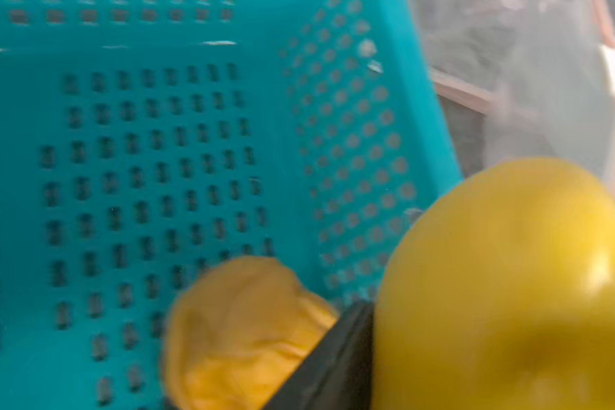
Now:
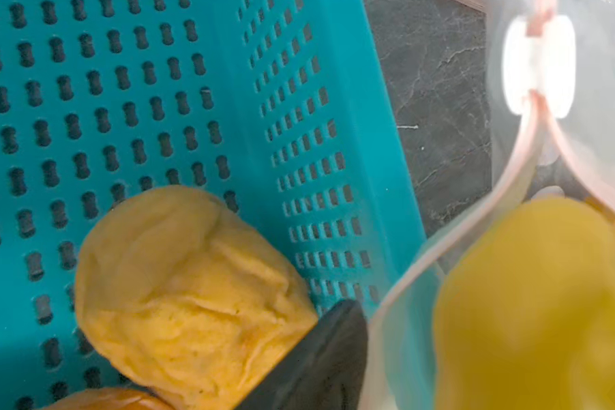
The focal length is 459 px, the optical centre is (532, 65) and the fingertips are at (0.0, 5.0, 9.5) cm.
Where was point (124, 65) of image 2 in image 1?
[188, 157]
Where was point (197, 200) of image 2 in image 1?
[279, 264]
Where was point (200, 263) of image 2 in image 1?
[289, 317]
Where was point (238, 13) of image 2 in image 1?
[294, 110]
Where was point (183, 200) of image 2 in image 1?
[269, 263]
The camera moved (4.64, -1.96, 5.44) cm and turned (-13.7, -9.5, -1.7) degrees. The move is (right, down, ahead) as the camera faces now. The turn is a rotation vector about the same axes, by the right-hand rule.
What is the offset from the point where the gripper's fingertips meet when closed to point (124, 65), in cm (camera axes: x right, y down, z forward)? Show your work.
In image 1: (188, 157)
Lens distortion: small
With the camera's turn undone = (188, 157) rotated by (13.7, 9.5, 1.7) degrees = (298, 34)
Parallax in x = 298 − 124 = 174 px
Pixels from centre = 298 − 532 = -234 px
Depth = (focal length × move right − pixels from centre × move ahead) ÷ parallax = (459 × 4.64 − (-234) × 5.44) ÷ 174 = (2129.76 − (-1272.96)) ÷ 174 = 3402.72 ÷ 174 = 19.6 cm
Right of the camera = (x − centre x) × depth ÷ focal length = (124 − 532) × 19.6 ÷ 459 = -17.4 cm
Down from the camera = (y − centre y) × depth ÷ focal length = (65 − 65) × 19.6 ÷ 459 = 0.0 cm
From the fingertips = (right, down, depth) − fingertips = (-17.4, 0.0, 19.6) − (0.0, 5.0, 9.5) = (-17.4, -5.0, 10.1) cm
If I closed now, would that point be between the fingertips? no
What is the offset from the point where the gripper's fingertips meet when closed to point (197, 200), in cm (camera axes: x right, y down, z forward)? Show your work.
In image 1: (279, 264)
Lens distortion: small
With the camera's turn undone = (279, 264) rotated by (13.7, 9.5, 1.7) degrees = (380, 129)
Parallax in x = 380 − 197 = 183 px
Pixels from centre = 380 − 532 = -152 px
Depth = (focal length × move right − pixels from centre × move ahead) ÷ parallax = (459 × 4.64 − (-152) × 5.44) ÷ 183 = (2129.76 − (-826.88)) ÷ 183 = 2956.64 ÷ 183 = 16.2 cm
Right of the camera ≈ -11.9 cm
Down from the camera ≈ 4.5 cm
From the fingertips = (right, down, depth) − fingertips = (-11.9, 4.5, 16.2) − (0.0, 5.0, 9.5) = (-11.9, -0.5, 6.7) cm
If I closed now, would that point be between the fingertips? no
